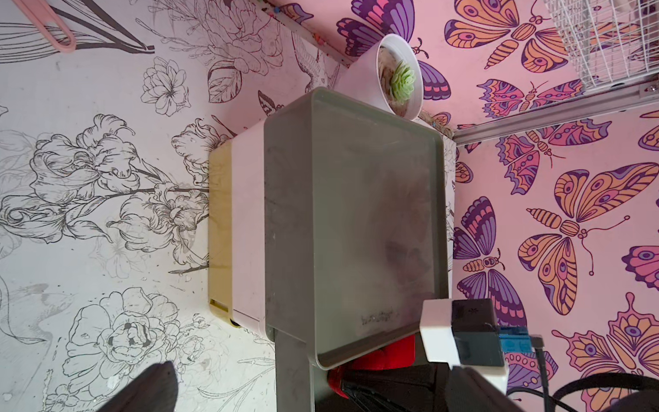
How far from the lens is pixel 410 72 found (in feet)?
1.57

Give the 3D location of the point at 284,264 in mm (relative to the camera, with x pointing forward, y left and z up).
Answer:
(234, 37, -45)

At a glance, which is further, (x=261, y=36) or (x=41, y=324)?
(x=261, y=36)

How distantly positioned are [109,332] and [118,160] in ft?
0.56

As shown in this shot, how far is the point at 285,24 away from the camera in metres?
0.49

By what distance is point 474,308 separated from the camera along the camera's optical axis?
206 millimetres

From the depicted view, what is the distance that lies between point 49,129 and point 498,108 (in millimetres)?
853

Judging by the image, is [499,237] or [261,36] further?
[499,237]

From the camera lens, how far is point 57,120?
0.906ft

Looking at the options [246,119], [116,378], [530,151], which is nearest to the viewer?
[116,378]

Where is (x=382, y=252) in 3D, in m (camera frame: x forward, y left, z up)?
(0.268, -0.047, -0.040)

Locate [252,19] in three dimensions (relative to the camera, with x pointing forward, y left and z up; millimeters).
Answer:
(432, 115, 256)

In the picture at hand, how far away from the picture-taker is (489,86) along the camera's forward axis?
66.9 cm

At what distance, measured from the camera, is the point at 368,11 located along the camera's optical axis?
0.49 m

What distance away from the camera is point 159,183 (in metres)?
0.33

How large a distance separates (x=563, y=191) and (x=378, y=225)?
0.65 metres

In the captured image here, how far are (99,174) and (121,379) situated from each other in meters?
0.21

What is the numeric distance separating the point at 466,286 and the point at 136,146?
81.5 centimetres

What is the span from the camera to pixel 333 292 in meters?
0.23

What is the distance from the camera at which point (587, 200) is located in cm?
66.4

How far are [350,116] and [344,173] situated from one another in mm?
46

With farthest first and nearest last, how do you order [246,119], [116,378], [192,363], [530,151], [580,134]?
1. [530,151]
2. [580,134]
3. [246,119]
4. [192,363]
5. [116,378]
